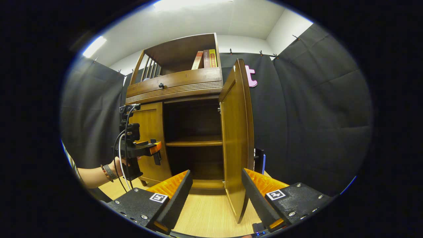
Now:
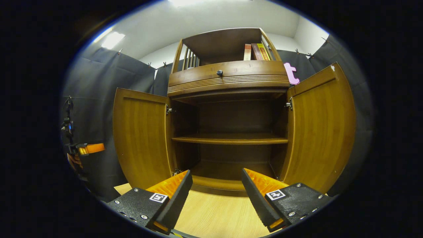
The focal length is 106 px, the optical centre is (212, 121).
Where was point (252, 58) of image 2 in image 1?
[200, 65]
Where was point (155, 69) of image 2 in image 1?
[124, 76]
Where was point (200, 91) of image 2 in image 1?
[147, 102]
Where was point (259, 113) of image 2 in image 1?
[211, 116]
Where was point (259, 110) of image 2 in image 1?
[211, 113]
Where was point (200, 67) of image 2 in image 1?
[149, 80]
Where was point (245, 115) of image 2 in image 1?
[197, 119]
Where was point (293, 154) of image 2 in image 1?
[226, 155]
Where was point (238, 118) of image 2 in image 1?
[191, 122]
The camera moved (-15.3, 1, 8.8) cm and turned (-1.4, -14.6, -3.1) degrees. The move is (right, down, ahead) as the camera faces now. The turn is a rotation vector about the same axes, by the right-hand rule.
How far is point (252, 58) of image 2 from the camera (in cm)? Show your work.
In image 1: (200, 65)
Lens distortion: too large to triangulate
Depth ~ 55.6 cm
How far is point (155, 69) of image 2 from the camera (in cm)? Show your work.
In image 1: (124, 76)
Lens distortion: too large to triangulate
Depth ~ 132.4 cm
